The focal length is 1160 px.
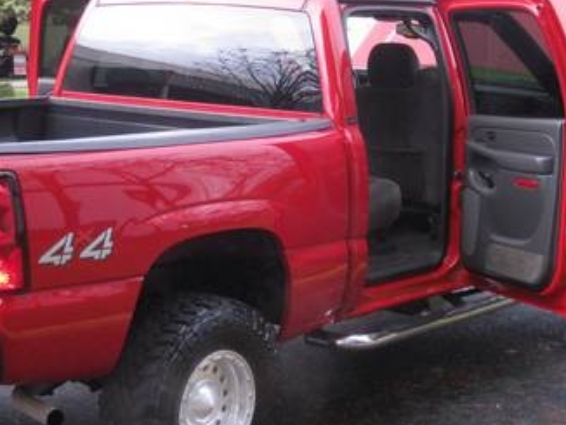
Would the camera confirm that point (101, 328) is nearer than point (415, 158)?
Yes

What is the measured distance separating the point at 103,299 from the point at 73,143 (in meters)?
0.53

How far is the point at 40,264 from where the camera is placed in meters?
3.61

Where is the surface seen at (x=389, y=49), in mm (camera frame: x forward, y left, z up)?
(5852, -540, 826)

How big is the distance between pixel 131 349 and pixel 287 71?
146cm

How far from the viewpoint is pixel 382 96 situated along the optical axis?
5.88 metres

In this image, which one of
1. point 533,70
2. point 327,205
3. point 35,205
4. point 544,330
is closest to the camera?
point 35,205

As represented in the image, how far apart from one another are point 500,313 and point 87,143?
4.08 metres

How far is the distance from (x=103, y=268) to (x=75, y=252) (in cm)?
13

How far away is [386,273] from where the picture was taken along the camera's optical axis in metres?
5.22

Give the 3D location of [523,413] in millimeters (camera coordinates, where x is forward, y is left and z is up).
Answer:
(5462, -1104, -924)

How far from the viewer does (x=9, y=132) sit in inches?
228

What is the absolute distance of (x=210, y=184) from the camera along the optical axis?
13.5 feet

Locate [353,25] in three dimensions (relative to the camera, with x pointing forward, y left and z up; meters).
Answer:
(8.19, -0.50, 1.33)

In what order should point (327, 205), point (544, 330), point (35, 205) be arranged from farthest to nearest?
point (544, 330)
point (327, 205)
point (35, 205)

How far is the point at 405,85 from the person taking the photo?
19.1 feet

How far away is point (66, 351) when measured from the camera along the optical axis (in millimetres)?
3768

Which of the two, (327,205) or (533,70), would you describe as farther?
(533,70)

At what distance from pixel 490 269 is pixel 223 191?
68.8 inches

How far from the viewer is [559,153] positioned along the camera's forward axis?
518cm

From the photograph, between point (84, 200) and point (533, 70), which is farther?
point (533, 70)

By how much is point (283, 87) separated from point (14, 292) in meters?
1.75

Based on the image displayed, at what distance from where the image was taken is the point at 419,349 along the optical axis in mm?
6455
